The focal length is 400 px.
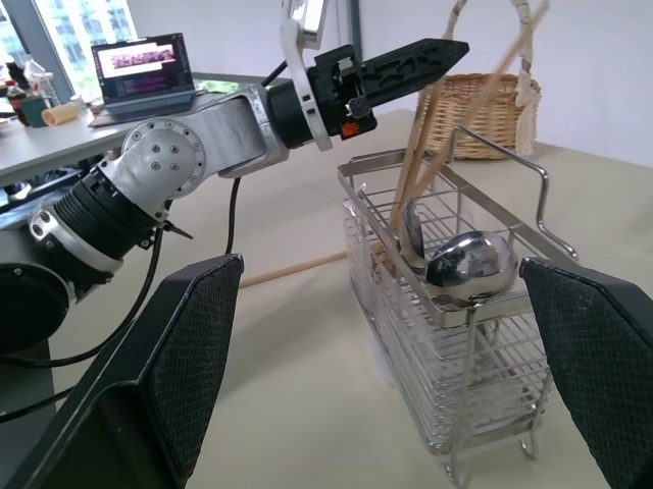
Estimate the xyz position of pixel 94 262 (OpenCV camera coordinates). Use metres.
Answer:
(-0.151, 0.012, 0.266)

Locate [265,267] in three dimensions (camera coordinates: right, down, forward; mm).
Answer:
(-64, 27, 467)

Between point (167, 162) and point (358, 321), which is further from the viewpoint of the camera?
point (358, 321)

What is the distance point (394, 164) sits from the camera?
0.33 meters

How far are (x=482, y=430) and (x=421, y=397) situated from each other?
0.04 metres

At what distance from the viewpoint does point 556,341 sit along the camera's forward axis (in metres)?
0.09

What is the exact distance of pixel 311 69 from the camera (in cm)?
26.7

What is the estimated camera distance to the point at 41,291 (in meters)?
0.24

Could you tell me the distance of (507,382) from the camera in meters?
0.24

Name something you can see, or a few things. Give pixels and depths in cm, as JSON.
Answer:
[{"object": "metal spoon", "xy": [469, 258], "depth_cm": 17.8}]

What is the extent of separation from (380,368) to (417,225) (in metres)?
0.16

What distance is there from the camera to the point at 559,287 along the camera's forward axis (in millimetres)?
85

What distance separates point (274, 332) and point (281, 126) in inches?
7.56

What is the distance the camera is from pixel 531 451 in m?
0.26

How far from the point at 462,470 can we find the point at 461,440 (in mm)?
19

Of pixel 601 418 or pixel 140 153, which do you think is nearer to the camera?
pixel 601 418

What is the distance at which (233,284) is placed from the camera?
3.68 inches

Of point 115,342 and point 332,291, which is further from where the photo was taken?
point 332,291
